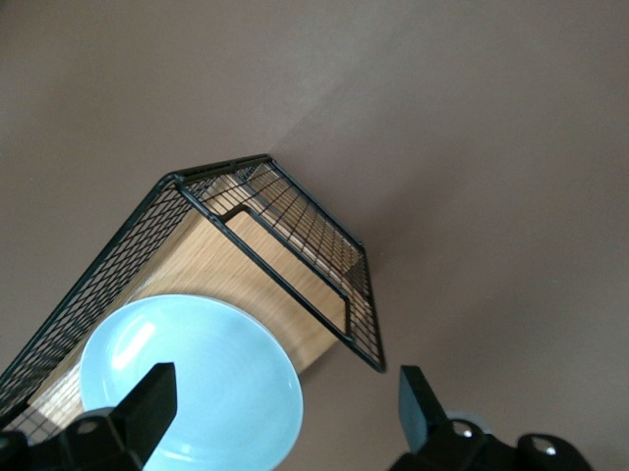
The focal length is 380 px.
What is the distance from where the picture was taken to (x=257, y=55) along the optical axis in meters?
0.406

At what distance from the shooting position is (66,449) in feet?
0.321

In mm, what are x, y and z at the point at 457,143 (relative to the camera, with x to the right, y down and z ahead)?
(153, -102, 413)

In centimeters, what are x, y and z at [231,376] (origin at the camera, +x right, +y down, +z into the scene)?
(-7.1, 11.6, 31.5)

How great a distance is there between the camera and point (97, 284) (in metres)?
0.239

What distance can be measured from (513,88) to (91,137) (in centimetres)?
47.3

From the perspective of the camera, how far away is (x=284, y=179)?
0.429 meters

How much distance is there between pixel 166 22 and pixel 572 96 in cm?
43.6

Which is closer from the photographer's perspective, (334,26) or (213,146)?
(334,26)

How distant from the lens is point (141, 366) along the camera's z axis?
0.320m

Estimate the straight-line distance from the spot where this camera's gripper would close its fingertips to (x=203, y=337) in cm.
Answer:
16.8

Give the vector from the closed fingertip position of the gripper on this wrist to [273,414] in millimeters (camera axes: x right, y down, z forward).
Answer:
(-25, 89, 153)

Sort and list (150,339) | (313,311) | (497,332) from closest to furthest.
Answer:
(313,311) → (150,339) → (497,332)

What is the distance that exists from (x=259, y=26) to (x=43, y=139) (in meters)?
0.289

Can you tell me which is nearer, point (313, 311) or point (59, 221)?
point (313, 311)

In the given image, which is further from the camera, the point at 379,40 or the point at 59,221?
the point at 59,221

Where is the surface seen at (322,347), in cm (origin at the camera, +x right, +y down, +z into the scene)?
(0.5, 9.4, 32.1)

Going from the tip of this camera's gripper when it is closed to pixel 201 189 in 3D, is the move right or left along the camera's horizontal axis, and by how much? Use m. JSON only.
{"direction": "left", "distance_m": 0.055}

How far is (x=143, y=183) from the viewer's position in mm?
451

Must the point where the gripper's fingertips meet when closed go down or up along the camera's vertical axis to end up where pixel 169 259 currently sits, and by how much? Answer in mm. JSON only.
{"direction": "up", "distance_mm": 41}

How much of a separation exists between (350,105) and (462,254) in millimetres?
214

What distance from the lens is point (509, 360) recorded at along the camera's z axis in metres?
0.474

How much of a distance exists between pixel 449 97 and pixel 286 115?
0.578ft

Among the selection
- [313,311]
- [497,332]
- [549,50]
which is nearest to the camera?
[313,311]

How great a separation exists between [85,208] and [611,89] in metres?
0.604

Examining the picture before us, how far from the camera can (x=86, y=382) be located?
1.026 feet

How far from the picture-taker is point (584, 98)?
0.392 m
